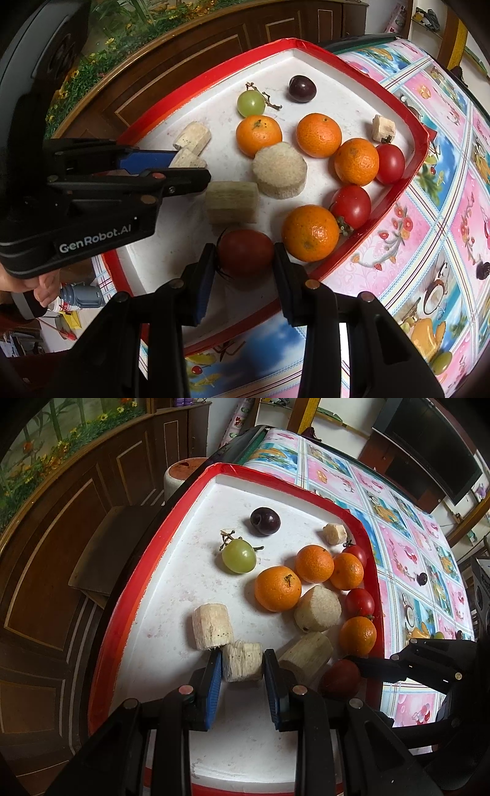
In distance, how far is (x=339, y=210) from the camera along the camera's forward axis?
0.337 feet

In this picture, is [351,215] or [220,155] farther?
[220,155]

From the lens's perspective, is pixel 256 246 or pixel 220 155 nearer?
pixel 256 246

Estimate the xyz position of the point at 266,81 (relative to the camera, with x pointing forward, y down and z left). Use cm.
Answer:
(17.7, -13.3, -2.6)

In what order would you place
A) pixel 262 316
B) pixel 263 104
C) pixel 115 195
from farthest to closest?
pixel 263 104 → pixel 262 316 → pixel 115 195

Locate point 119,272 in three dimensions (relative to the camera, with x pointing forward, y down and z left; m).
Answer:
(0.118, 0.056, 0.098)

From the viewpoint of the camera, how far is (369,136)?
136 millimetres

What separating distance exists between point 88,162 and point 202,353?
0.165 metres

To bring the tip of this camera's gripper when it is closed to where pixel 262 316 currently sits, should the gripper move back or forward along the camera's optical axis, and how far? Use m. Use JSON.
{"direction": "back", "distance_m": 0.038}

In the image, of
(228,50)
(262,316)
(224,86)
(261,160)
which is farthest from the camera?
(228,50)

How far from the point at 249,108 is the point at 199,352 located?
0.606ft

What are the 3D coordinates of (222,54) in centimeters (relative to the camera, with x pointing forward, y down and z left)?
(68.7, -69.6, 9.3)

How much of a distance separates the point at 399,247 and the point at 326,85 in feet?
0.576

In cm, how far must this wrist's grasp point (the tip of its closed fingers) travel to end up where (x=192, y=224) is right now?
4.6

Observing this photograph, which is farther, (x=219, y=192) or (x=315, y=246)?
(x=219, y=192)

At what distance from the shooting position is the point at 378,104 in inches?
5.40

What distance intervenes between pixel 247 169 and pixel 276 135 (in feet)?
0.116

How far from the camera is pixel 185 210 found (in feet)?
0.474

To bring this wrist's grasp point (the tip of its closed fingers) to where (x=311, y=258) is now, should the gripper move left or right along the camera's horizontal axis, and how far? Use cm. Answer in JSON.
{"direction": "right", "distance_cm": 3.8}

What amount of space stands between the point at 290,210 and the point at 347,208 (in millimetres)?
42

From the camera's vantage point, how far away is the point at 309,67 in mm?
175

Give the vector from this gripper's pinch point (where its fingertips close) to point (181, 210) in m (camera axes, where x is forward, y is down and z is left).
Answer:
(0.016, -0.030, 0.050)

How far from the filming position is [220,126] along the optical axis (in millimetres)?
166

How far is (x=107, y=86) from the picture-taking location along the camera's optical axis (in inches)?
18.81

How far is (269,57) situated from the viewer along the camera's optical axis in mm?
175

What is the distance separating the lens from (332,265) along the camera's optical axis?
0.092 metres

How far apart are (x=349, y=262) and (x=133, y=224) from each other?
0.133 meters
